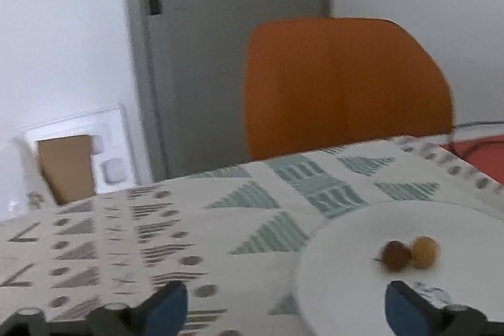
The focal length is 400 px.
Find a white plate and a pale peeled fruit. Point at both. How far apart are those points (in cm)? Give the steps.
White plate: pixel (489, 266), depth ≈ 29.6 cm
Pale peeled fruit: pixel (424, 250), depth ≈ 30.9 cm
Offset in the image plane ≈ 5.8 cm
Depth offset = 30.9 - 29.6 = 1.3 cm
Straight-line distance = √(offset in the image plane² + depth offset²) = √(5.8² + 1.3²) = 5.9 cm
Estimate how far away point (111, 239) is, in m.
0.372
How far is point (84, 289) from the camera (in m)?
0.303
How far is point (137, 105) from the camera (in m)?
1.516
